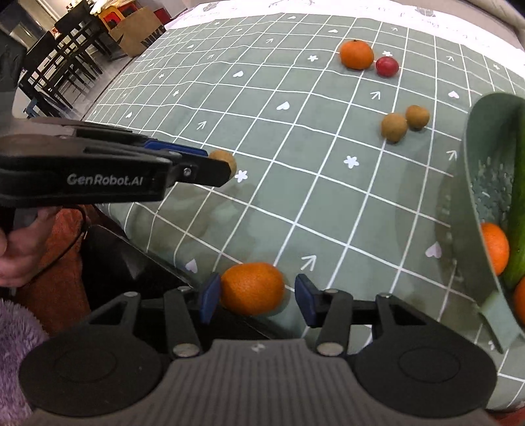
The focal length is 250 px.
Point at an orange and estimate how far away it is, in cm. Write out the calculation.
Position in the image: (252, 287)
Edges: (252, 262), (252, 315)
Span in the image = 315 - 262 = 53 px
Physical span ≈ 3.2 cm
Depth = focal length · physical span / span in the image = 250 · 3.2 / 53 = 15.1 cm
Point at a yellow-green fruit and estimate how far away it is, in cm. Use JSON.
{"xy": [394, 126], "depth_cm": 19.0}
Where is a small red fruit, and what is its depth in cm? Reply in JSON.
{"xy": [387, 65], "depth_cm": 21.7}
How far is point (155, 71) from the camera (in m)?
0.406
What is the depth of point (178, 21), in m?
0.518
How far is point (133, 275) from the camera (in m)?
0.211
